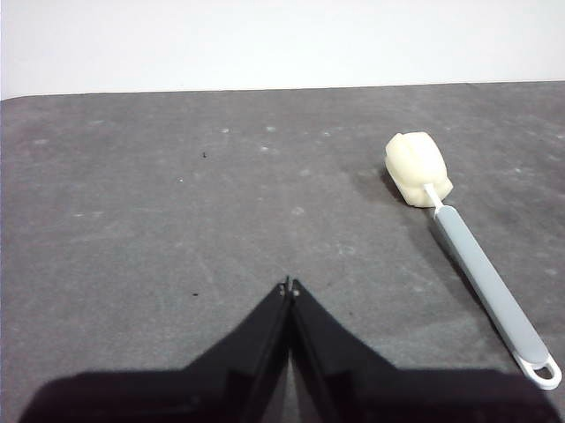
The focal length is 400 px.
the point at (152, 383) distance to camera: 5.5 cm.
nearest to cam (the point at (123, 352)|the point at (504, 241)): The point at (123, 352).
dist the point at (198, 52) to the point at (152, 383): 70.9 cm.
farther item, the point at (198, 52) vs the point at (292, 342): The point at (198, 52).
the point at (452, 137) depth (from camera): 56.2 cm.
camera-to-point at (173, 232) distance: 36.0 cm.
